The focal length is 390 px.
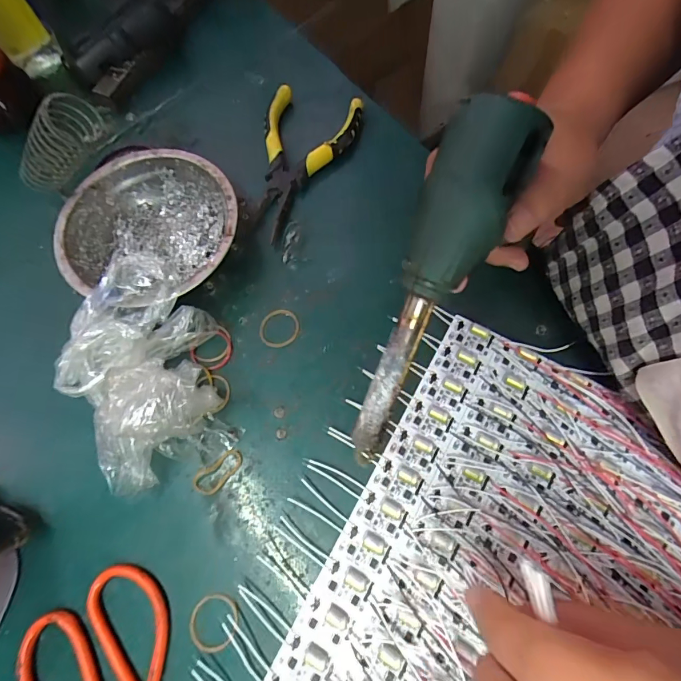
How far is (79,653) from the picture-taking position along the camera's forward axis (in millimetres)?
223

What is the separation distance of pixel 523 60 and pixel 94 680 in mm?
979

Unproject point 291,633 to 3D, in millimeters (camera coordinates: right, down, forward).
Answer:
(-28, 171, 224)

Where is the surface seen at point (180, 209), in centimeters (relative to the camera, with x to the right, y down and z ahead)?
(-12.9, -10.5, 31.1)

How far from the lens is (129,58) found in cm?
34.1

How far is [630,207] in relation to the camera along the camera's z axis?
19.8 centimetres

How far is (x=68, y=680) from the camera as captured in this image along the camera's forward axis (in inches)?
8.82

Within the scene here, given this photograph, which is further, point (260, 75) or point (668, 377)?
point (260, 75)

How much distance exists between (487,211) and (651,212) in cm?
9.5

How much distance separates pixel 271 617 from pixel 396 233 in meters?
0.276

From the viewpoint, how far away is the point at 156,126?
344mm

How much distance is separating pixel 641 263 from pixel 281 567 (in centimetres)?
26.4

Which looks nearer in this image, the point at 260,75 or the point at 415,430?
the point at 415,430

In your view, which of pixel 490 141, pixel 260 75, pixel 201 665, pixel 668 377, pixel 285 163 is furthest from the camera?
pixel 260 75

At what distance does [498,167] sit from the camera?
0.160 metres

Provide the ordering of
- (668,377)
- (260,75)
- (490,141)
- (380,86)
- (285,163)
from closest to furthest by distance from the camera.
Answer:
(490,141) → (668,377) → (285,163) → (260,75) → (380,86)

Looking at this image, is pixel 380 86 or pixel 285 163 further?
pixel 380 86

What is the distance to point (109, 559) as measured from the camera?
241mm

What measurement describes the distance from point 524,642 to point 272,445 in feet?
0.568

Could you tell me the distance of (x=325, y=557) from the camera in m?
0.235

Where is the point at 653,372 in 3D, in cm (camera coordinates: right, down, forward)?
(16.5, 1.7, 20.3)

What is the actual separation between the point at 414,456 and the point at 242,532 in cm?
12.0

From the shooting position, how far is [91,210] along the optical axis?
0.289 m
